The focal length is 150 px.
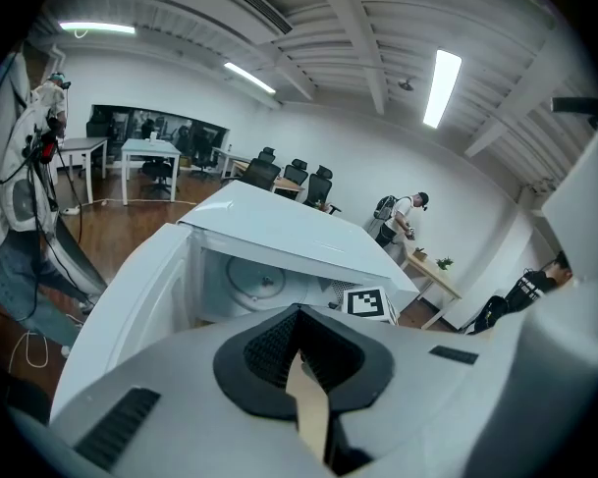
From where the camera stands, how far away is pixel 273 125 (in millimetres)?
3263

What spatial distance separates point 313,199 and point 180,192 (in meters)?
2.361

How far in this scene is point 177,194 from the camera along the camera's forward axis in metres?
2.051

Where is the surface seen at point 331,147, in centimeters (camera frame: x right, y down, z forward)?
(66.1, -185.3, 268.8)

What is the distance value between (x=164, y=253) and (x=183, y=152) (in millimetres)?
4120

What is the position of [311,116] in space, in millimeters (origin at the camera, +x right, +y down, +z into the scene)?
(291, -2753, 2743)

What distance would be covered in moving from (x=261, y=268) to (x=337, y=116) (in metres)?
3.440

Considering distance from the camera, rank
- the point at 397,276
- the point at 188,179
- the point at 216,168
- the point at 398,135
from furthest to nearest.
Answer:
the point at 216,168 > the point at 188,179 > the point at 398,135 > the point at 397,276

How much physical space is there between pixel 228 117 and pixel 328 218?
4.447m

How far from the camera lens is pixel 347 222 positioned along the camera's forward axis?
48.2 centimetres

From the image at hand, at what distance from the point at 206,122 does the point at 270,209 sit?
169.05 inches

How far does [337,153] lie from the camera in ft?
8.705

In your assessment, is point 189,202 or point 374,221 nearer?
point 189,202

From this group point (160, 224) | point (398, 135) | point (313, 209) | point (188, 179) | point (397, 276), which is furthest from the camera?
point (188, 179)

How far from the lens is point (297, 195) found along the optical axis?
8.503 ft

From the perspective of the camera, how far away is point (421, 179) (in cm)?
197.4

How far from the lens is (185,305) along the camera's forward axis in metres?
0.185

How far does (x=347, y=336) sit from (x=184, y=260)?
0.591ft

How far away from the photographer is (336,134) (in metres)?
2.580

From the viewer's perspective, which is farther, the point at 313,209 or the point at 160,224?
the point at 160,224

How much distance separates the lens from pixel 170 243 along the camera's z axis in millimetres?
123

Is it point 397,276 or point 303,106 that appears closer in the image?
point 397,276

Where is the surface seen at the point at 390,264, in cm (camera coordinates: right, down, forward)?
(21.6, 6.2, 32.0)
